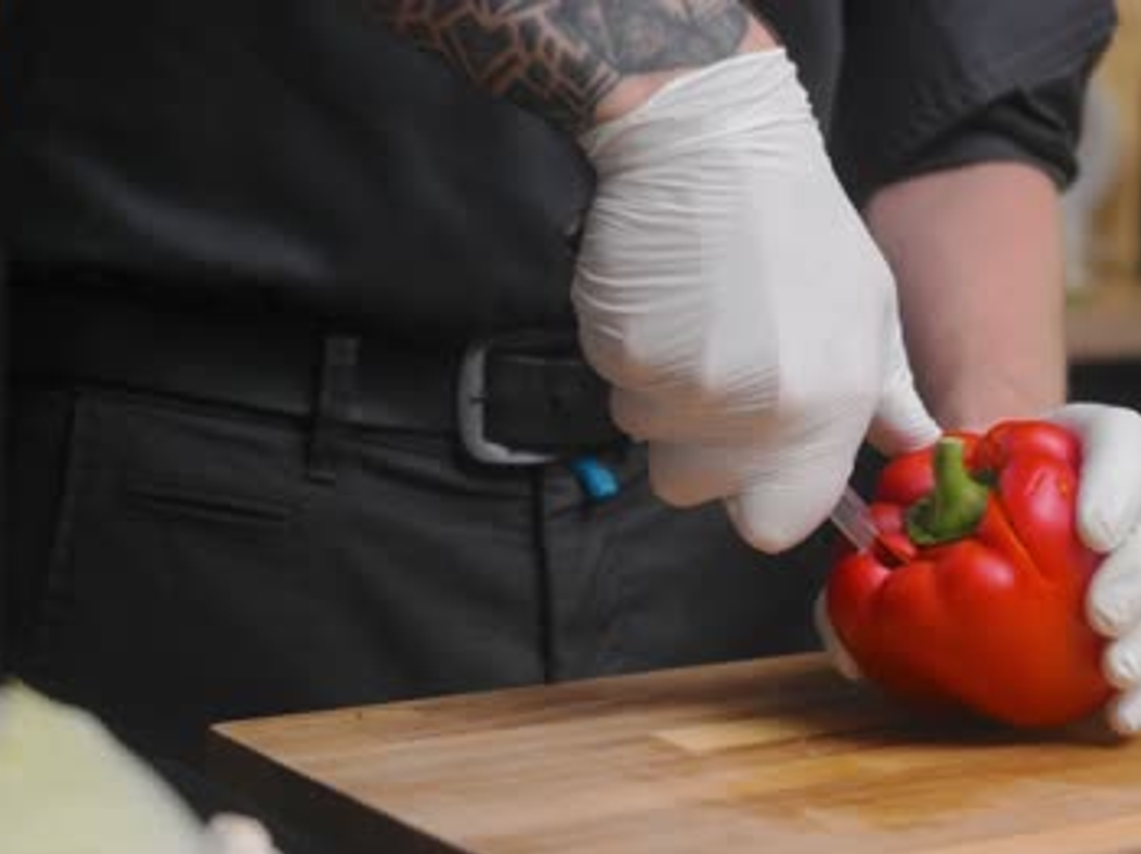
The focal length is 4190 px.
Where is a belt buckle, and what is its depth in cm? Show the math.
Position in the image: (477, 409)
Endpoints: (471, 343), (500, 464)
Size in the image = sqrt((500 - 471)^2 + (464 - 343)^2) = 124 px
Physical size: about 4.9 cm
Distance from the camera = focal length * physical size / size in the image = 4190 * 4.9 / 124 = 165.6 cm
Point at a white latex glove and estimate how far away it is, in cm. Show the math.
Position in the image: (738, 304)
Endpoints: (686, 76), (797, 539)
Size in the image = sqrt((797 - 686)^2 + (539 - 76)^2) = 476 px
Physical size: about 16.5 cm
Distance from the camera = focal length * physical size / size in the image = 4190 * 16.5 / 476 = 145.2 cm
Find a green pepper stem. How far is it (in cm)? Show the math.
Position in the image: (947, 500)
Endpoints: (927, 545), (960, 441)
Size in the image = sqrt((960 - 927)^2 + (545 - 441)^2) = 109 px
Physical size: about 3.8 cm
Distance from the camera = focal length * physical size / size in the image = 4190 * 3.8 / 109 = 146.1 cm
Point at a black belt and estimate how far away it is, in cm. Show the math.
Position in the image: (327, 369)
Endpoints: (14, 330), (607, 415)
Size in the image = sqrt((607 - 14)^2 + (415 - 330)^2) = 599 px
Physical size: about 23.8 cm
Distance from the camera = focal length * physical size / size in the image = 4190 * 23.8 / 599 = 166.5 cm
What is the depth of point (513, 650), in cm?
170.3
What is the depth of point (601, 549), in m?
1.709
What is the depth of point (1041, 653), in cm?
143.2
